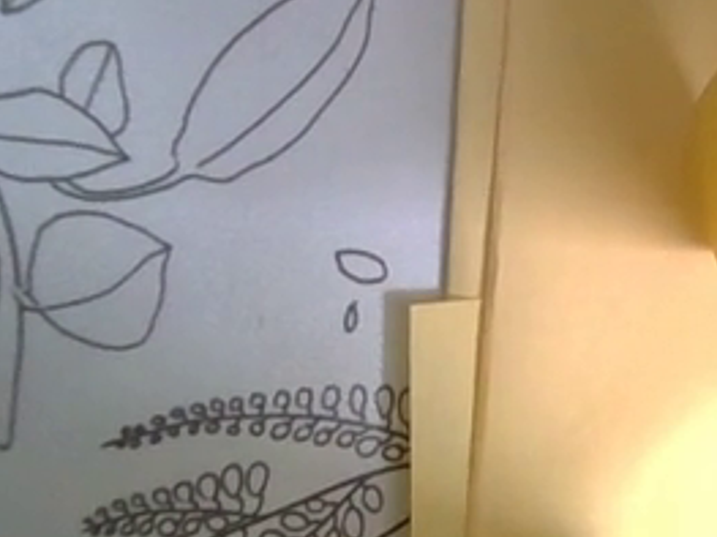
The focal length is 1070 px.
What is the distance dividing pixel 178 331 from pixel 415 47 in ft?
0.092

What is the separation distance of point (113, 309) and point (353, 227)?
18 mm

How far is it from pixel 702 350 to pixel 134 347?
5.4 cm

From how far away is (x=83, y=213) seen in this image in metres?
0.073

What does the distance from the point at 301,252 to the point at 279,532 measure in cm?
2.1

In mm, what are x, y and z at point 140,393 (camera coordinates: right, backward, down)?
(-14, -76, 8)

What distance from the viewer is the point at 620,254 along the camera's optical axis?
9.4cm

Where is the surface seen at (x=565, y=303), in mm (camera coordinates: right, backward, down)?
(18, -92, 3)

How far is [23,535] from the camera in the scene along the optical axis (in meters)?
0.073

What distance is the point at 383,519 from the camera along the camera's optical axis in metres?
0.086

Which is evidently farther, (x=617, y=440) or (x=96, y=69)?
(x=617, y=440)

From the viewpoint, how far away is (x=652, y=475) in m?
0.099

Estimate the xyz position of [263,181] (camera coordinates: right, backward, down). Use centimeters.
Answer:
(-0.7, -7.9, -0.6)

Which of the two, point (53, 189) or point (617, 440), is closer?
point (53, 189)

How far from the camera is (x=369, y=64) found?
8.2cm

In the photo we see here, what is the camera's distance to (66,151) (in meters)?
0.072

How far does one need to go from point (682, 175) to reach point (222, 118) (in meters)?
0.045

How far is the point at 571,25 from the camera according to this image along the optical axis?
90mm

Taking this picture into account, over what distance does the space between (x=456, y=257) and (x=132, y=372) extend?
27 millimetres

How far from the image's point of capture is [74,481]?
0.244ft

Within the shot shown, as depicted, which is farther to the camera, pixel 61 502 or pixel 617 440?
pixel 617 440
